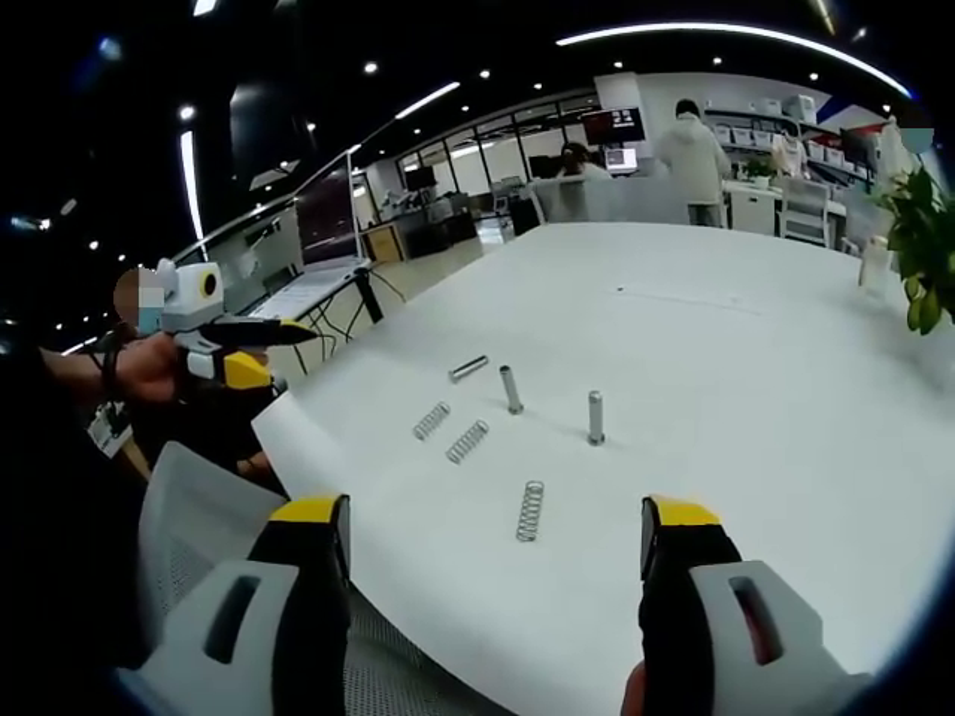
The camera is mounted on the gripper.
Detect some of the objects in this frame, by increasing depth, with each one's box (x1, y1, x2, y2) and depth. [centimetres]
- metal spring: [516, 480, 545, 541], 25.9 cm
- metal pin: [588, 391, 606, 446], 28.1 cm
- metal spring: [446, 421, 489, 464], 32.6 cm
- metal pin: [500, 365, 524, 415], 34.5 cm
- metal spring: [412, 401, 451, 440], 38.4 cm
- black monitor: [582, 107, 646, 146], 236.7 cm
- black monitor: [406, 167, 437, 191], 462.2 cm
- black monitor: [528, 155, 563, 179], 462.9 cm

